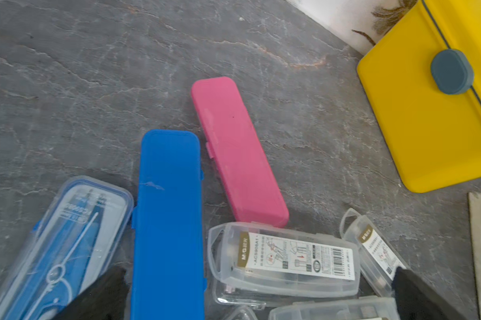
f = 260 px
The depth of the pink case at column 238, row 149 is 25.4 centimeters.
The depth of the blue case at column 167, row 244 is 19.5 centimeters.
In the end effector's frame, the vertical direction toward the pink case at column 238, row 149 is down.
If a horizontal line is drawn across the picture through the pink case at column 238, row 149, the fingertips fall below it.
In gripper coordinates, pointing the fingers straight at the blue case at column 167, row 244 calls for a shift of 6.8 centimeters left and 7.0 centimeters down.
